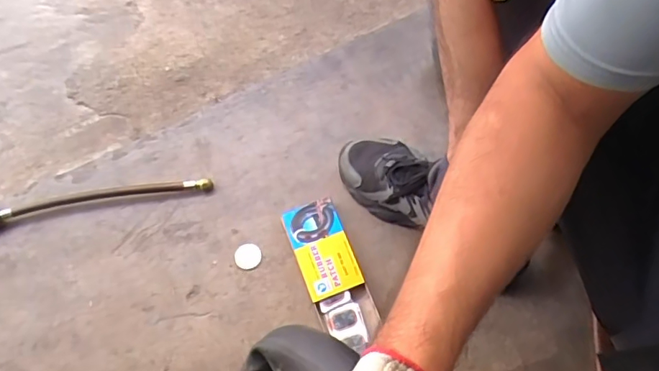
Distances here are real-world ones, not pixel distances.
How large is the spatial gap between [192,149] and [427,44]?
434mm

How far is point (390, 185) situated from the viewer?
653 millimetres

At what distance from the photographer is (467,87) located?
18.87 inches

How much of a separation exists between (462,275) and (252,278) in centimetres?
43.9

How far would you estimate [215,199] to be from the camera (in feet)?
2.418

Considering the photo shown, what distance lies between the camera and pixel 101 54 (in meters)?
0.961

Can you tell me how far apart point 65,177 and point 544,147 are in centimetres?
70.8

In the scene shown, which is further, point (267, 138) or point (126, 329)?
point (267, 138)

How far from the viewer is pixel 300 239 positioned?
683 mm

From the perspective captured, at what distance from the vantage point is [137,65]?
0.920 metres

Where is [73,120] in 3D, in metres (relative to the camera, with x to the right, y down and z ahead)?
(-0.446, -0.113, 0.863)

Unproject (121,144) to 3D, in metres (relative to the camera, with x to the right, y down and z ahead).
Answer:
(-0.339, -0.066, 0.811)

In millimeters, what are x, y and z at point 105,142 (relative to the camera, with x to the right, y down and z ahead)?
(-373, -71, 827)

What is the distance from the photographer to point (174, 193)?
0.740m

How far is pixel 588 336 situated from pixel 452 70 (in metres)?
0.404

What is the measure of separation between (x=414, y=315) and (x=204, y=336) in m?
0.447

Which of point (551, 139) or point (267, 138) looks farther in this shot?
point (267, 138)

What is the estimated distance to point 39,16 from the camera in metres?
1.060

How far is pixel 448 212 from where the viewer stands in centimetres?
31.7

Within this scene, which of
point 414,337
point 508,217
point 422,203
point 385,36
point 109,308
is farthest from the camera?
point 385,36

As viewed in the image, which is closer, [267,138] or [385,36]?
[267,138]

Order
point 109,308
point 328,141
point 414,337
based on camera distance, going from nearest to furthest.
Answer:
point 414,337, point 109,308, point 328,141

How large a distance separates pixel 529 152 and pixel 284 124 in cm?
51.9
